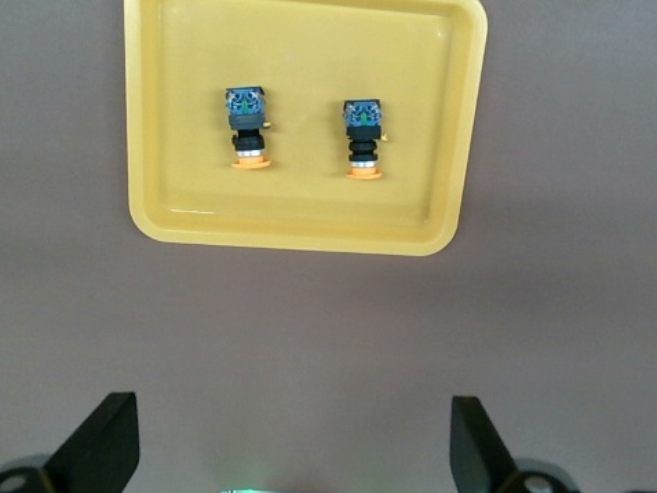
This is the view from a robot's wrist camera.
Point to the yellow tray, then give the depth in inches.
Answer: (306, 215), 22.3 in
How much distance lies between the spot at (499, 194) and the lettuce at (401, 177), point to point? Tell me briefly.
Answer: I can't spot any lettuce.
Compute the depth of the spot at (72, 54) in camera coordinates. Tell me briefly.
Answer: Depth: 19.7 in.
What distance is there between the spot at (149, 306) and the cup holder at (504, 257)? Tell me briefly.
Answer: I don't see any cup holder in this image.
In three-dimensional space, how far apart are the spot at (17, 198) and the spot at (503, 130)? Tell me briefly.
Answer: About 20.0 in apart.
